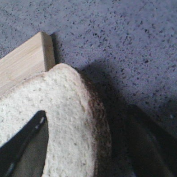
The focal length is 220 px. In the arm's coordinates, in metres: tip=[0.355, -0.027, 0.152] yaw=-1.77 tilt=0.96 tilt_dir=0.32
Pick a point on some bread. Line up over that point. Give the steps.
Bread: at (72, 113)
Where the gripper would land: (133, 134)
Gap right in the picture ≈ -0.028 m
Gap up in the picture ≈ 0.013 m
Picture right, in the arm's axes = (cos(yaw), sin(yaw)) = (cos(-1.77), sin(-1.77)) = (-0.198, -0.980)
Picture up, in the arm's axes = (-sin(yaw), cos(yaw)) = (0.980, -0.198)
Move = gap right × picture right + gap up × picture up = -0.028 × (-0.198, -0.980) + 0.013 × (0.980, -0.198) = (0.018, 0.025) m
New position = tip + move = (0.355, -0.027) + (0.018, 0.025) = (0.373, -0.002) m
Length of the move = √(0.018² + 0.025²) = 0.031 m
Lined up before the move (within 0.02 m)? 0.031 ≥ 0.02, so no
